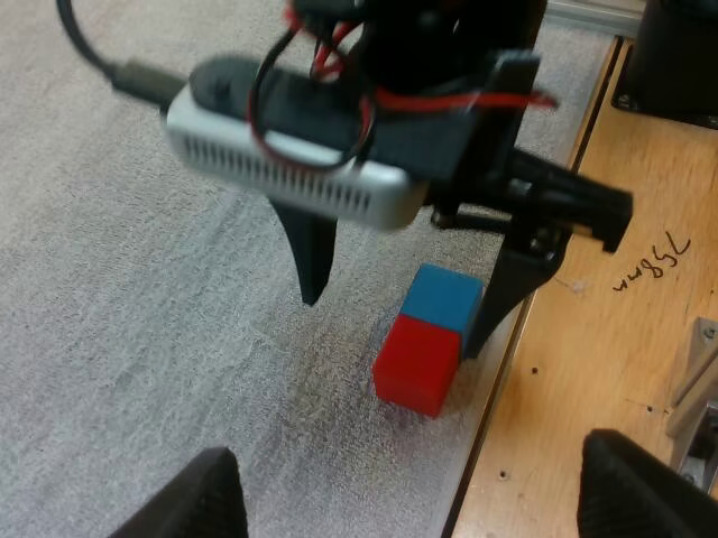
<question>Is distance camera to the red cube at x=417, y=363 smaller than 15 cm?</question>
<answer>no</answer>
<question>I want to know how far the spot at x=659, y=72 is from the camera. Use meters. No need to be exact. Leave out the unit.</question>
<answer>0.49</answer>
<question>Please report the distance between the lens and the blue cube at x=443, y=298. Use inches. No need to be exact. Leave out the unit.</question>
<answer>15</answer>
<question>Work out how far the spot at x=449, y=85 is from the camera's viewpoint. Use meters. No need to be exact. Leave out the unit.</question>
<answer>0.20</answer>
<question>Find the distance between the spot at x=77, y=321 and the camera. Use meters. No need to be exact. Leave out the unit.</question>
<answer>0.45</answer>
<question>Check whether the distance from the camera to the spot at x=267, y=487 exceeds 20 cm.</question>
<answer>yes</answer>
